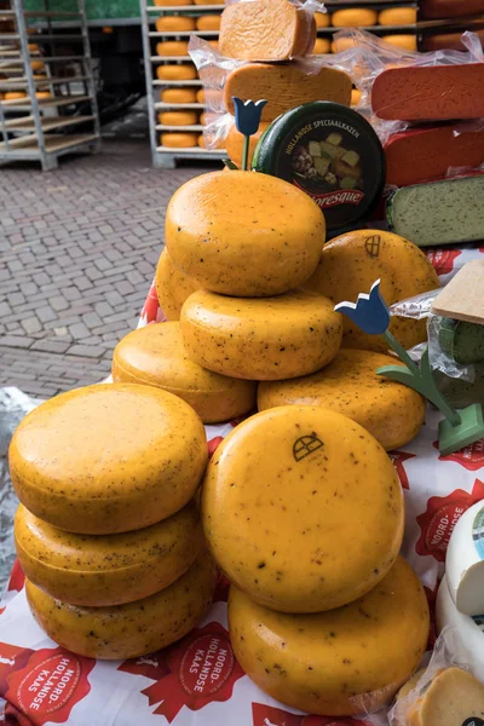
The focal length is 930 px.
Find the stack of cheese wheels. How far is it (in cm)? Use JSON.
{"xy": [111, 519], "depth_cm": 111.2}
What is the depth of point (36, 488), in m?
1.115
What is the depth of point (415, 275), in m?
1.558
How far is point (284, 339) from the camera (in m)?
1.320
